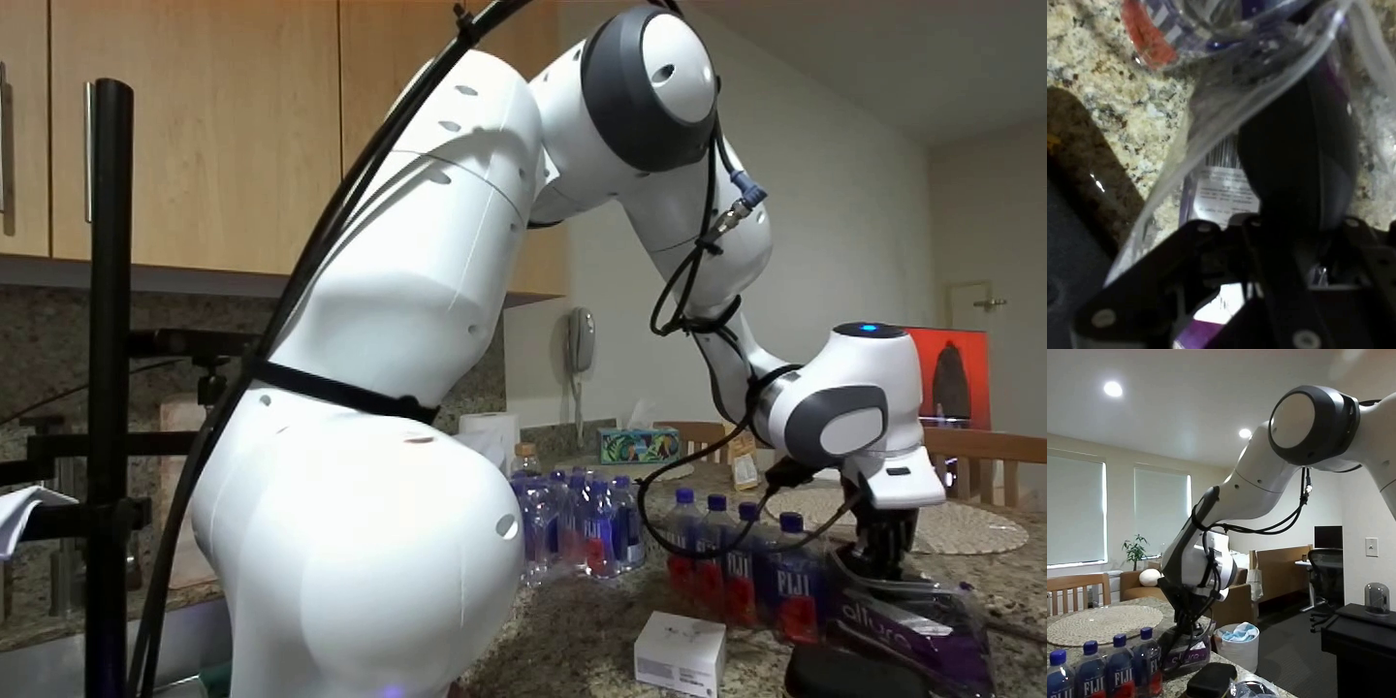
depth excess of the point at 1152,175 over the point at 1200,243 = 14.0 cm
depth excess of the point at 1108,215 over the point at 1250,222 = 12.0 cm
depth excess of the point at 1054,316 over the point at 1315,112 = 6.7 cm
